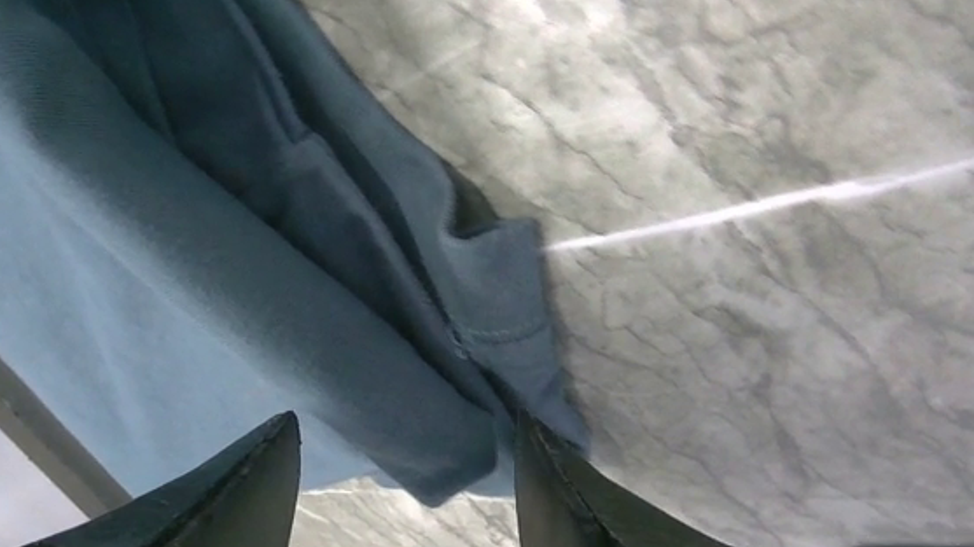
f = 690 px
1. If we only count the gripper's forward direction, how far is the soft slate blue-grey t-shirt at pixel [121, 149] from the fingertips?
About 2.4 cm.
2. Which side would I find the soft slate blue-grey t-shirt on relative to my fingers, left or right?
Left.
